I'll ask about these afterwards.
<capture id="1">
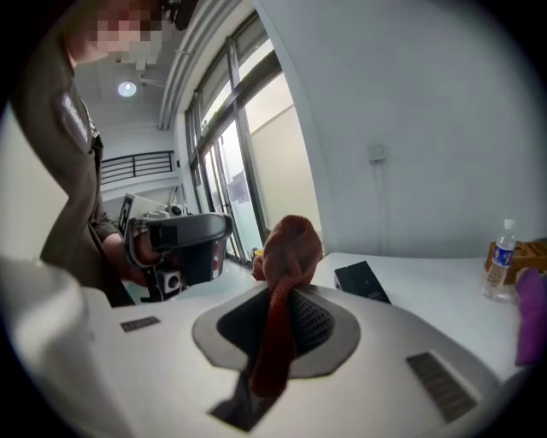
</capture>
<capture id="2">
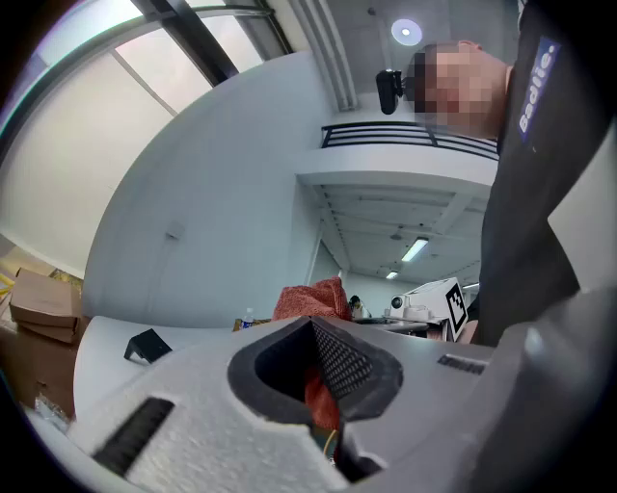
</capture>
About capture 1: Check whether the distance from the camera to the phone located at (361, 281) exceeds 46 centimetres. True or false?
False

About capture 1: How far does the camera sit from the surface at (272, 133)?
The depth is 123 centimetres.

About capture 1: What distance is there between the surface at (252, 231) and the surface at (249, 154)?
Straight line: 103 centimetres.

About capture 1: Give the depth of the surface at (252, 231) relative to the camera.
181 centimetres, roughly.

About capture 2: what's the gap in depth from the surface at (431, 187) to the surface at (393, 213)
The surface at (393, 213) is 84 centimetres farther back.

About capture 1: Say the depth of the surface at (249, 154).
Its depth is about 148 centimetres.

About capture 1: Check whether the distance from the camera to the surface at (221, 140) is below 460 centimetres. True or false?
True

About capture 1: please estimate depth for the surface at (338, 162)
Roughly 62 centimetres from the viewpoint.

